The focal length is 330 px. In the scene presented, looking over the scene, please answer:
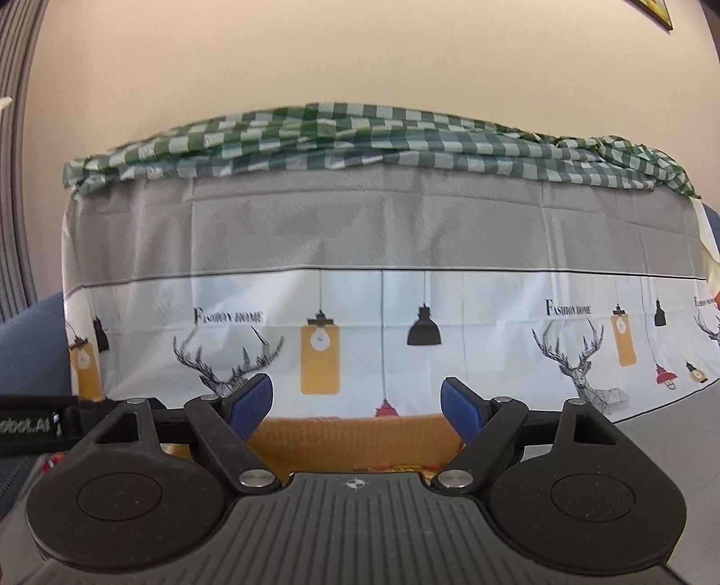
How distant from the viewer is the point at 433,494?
0.053 metres

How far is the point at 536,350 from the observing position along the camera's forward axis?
1.729ft

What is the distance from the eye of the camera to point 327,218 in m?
0.519

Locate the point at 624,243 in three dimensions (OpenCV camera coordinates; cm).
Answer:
(60.0, -13.0, 56.7)

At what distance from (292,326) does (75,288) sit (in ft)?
1.278

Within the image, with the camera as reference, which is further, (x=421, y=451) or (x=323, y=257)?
(x=323, y=257)

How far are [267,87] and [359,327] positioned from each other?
540mm

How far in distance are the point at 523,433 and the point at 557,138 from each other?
779mm

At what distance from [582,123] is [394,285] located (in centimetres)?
70.5

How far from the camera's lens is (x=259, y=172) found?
49.8 cm

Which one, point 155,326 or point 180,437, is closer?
point 180,437

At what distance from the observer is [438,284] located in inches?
21.10

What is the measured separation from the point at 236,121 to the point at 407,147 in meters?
0.338

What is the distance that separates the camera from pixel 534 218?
0.550 metres

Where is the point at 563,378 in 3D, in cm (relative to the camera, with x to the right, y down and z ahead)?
(37.0, 13.7, 50.8)

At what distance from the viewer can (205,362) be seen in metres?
0.487

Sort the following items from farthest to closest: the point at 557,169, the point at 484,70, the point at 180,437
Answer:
the point at 484,70 → the point at 557,169 → the point at 180,437

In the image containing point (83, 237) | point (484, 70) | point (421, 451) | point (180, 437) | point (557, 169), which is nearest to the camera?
point (180, 437)

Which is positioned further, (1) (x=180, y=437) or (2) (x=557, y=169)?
(2) (x=557, y=169)

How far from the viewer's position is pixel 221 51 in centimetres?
56.0

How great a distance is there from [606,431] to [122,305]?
25.13 inches

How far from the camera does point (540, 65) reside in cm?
60.9

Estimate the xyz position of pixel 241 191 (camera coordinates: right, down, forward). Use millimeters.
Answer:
(-186, -178, 502)
